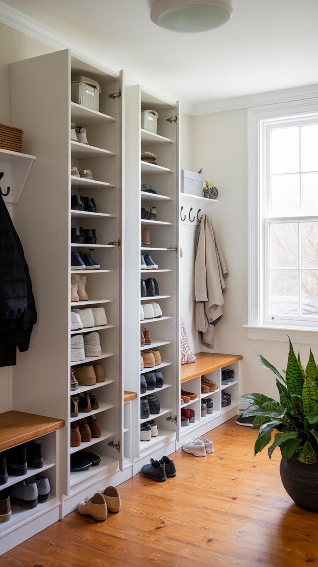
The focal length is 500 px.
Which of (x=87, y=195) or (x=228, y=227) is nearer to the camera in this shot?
(x=87, y=195)

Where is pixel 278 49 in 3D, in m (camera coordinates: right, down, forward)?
(0.82, -1.60, 3.44)

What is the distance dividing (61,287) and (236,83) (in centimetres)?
254

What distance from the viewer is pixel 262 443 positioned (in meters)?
2.70

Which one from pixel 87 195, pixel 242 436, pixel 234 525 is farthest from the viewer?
pixel 242 436

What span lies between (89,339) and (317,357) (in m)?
2.17

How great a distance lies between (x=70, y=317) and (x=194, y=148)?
276 centimetres

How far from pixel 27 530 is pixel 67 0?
108 inches

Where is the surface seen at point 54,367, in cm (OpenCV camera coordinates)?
(-55, 44, 266)

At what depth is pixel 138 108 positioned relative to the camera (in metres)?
3.22

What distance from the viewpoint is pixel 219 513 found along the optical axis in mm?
2736

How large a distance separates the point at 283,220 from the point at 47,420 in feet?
9.16

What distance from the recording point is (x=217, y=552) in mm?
2342

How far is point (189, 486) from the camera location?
122 inches

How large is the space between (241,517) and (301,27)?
290cm

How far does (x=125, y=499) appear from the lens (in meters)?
2.89

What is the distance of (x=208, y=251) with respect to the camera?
454 centimetres

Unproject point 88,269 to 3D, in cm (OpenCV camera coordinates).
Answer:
(-41, -8, 290)

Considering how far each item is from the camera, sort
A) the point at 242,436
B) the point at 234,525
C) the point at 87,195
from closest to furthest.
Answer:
the point at 234,525 < the point at 87,195 < the point at 242,436

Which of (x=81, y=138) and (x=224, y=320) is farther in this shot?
(x=224, y=320)

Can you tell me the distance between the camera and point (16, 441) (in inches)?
91.4

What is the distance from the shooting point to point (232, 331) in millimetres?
4672

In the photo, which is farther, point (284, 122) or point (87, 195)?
point (284, 122)
